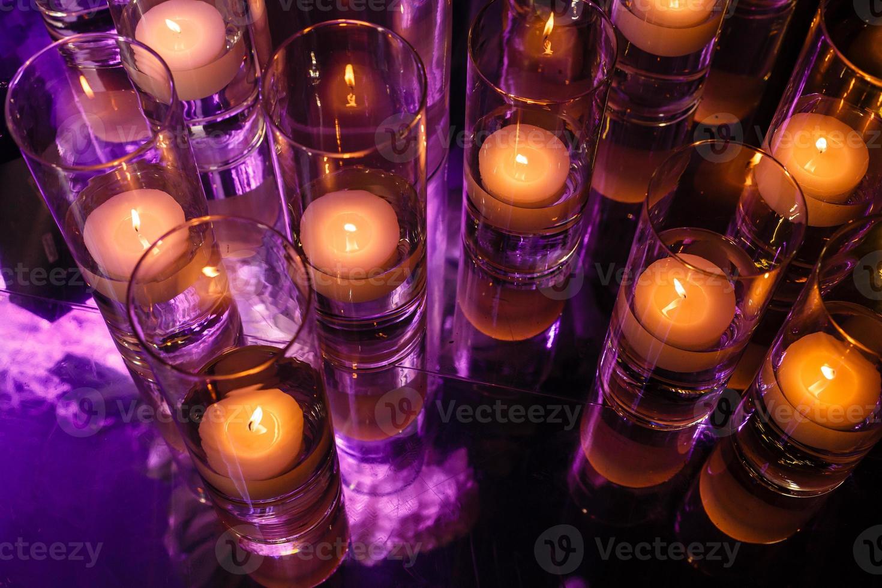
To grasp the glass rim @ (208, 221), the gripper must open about 89 millimeters.
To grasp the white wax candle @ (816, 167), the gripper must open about 68 millimeters.
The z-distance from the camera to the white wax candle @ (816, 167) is 755 millimeters.
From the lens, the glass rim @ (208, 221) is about 635 millimeters away.
